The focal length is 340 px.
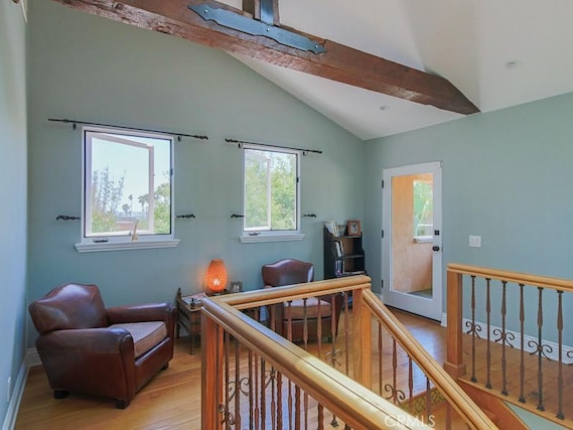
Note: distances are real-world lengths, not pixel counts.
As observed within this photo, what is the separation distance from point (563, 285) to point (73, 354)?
3.39m

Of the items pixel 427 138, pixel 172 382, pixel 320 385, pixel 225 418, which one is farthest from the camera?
pixel 427 138

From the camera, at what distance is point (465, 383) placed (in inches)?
113

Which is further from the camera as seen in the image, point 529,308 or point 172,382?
point 529,308

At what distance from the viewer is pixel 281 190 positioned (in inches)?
180

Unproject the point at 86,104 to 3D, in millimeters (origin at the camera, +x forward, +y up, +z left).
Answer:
(3239, 1085, 1965)

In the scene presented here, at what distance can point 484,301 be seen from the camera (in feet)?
12.9

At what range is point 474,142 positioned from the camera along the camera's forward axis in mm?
3991

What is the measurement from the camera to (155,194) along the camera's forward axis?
3.66 meters

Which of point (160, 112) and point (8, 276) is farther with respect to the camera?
point (160, 112)

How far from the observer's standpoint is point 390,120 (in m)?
4.56

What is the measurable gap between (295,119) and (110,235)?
9.04ft

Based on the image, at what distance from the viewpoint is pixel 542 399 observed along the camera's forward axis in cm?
259

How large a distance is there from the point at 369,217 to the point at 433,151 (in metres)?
1.35

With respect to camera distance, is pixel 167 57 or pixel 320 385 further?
pixel 167 57

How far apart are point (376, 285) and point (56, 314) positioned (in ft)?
13.6

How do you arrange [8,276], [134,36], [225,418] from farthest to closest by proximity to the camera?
[134,36] → [8,276] → [225,418]

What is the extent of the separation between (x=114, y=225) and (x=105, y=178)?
0.48 m

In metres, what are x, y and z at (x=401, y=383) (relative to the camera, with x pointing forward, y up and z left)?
(2.86, -1.41, -0.96)

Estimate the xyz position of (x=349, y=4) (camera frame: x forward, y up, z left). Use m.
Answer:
(2.85, 1.77, -0.53)

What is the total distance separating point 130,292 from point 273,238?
1.81 meters

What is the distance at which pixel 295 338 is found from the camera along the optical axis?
141 inches

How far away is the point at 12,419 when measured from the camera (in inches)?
84.7
